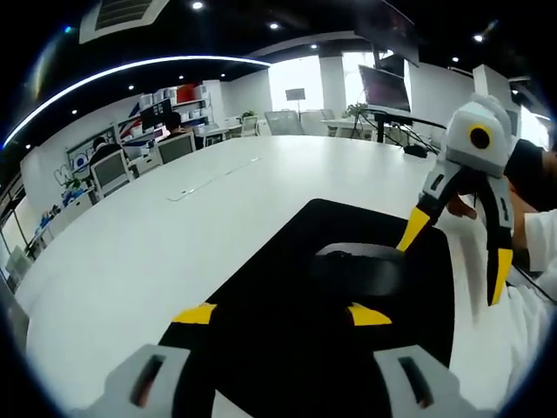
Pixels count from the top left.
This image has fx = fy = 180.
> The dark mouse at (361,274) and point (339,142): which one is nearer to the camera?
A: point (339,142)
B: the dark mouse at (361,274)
B
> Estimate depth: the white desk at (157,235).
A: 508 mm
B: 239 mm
B
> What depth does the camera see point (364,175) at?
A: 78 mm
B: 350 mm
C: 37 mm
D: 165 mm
B
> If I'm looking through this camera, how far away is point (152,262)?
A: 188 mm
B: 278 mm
A
